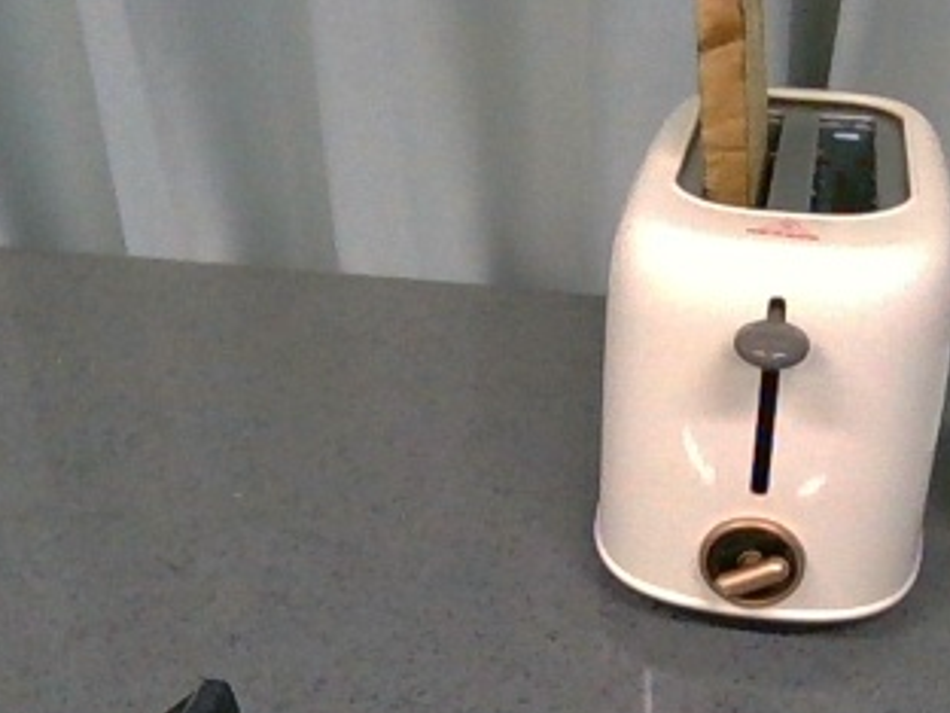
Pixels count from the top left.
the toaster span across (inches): 4.8
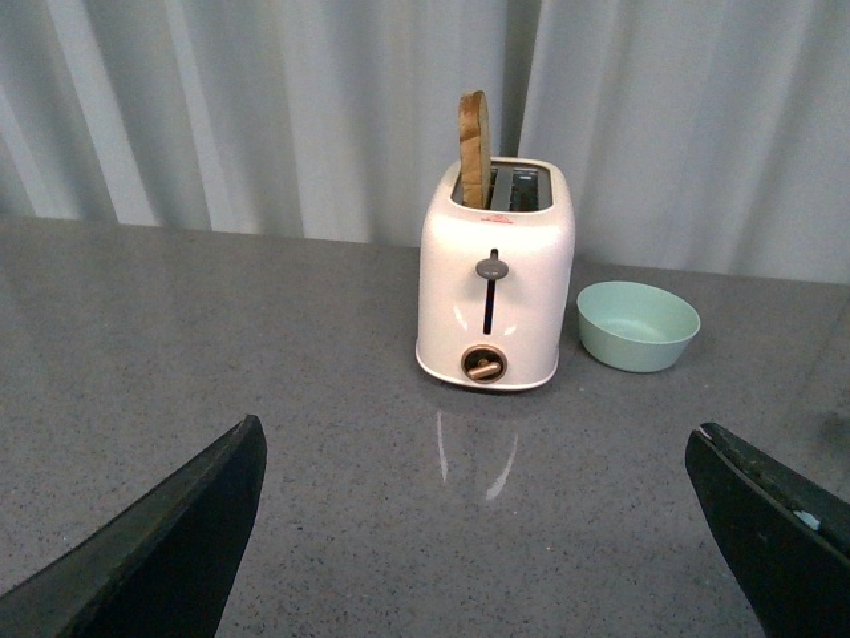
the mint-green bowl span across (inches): 4.6
